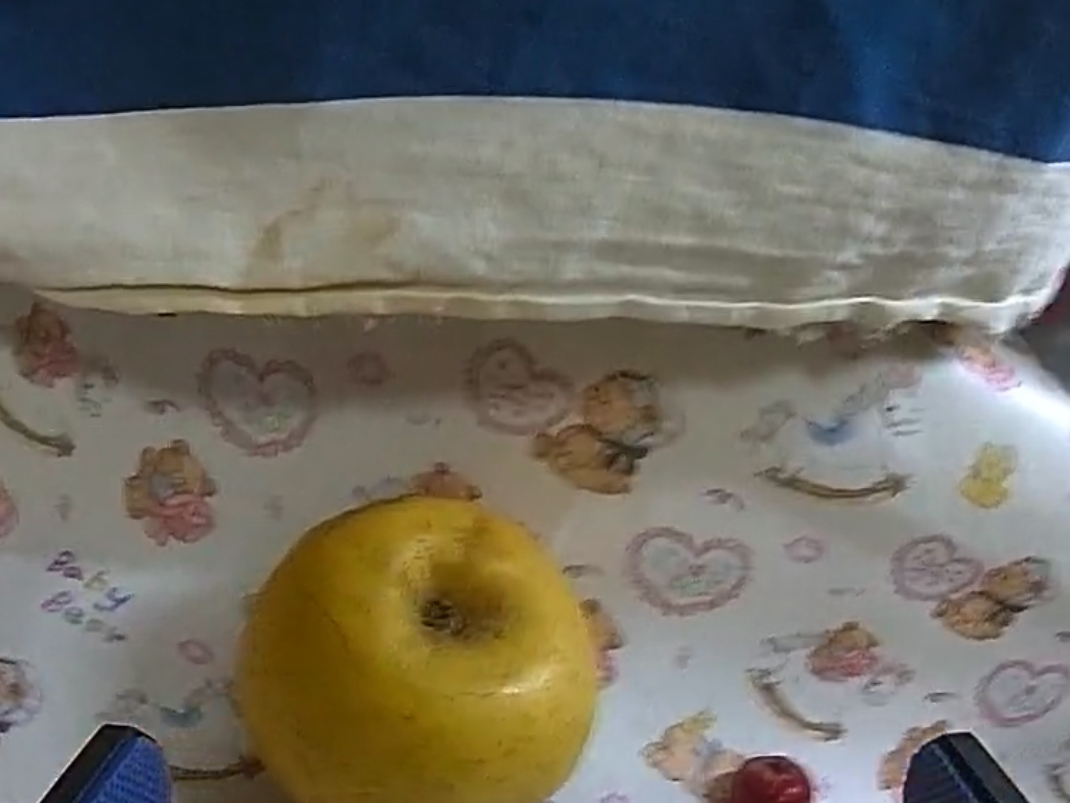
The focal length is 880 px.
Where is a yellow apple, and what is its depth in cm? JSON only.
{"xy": [419, 672], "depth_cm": 18.0}
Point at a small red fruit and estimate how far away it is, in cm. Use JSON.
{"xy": [768, 793], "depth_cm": 24.4}
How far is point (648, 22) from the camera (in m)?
0.144
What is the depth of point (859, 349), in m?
0.211
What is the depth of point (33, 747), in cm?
19.7
